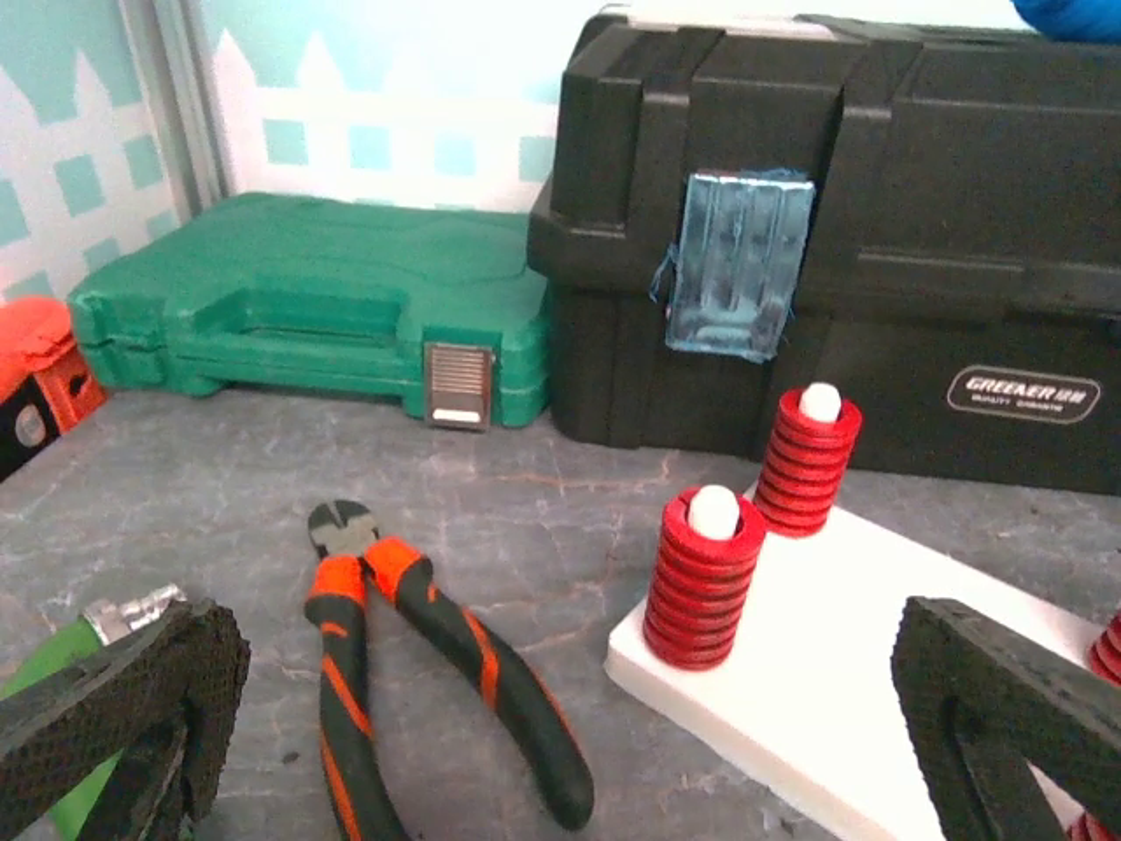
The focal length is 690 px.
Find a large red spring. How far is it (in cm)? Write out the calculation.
Location: (703, 577)
Opposite edges: (653, 571), (746, 589)
Apparent size = √((746 - 653)² + (589 - 571)²) = 95 px
Physical size ≈ 2.7 cm
Depth = focal length × physical size / apparent size = 690 × 2.7 / 95 = 19.6 cm
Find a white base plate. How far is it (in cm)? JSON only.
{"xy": [799, 708], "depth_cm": 20.5}
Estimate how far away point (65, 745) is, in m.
0.07
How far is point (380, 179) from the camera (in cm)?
49.2
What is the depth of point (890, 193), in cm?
26.5
